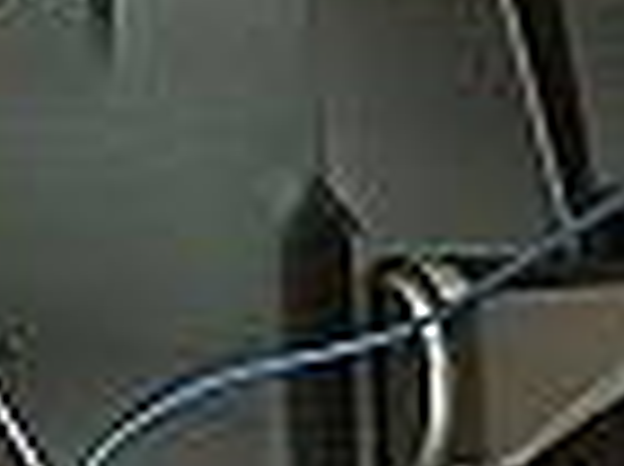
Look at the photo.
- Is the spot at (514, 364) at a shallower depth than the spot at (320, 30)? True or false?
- true
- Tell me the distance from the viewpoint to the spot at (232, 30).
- 470 mm
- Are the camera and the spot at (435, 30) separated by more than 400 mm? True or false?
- true
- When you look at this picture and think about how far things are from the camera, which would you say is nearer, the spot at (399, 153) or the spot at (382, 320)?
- the spot at (382, 320)
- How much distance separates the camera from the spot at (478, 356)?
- 355 mm
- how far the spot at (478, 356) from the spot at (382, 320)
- 55 mm
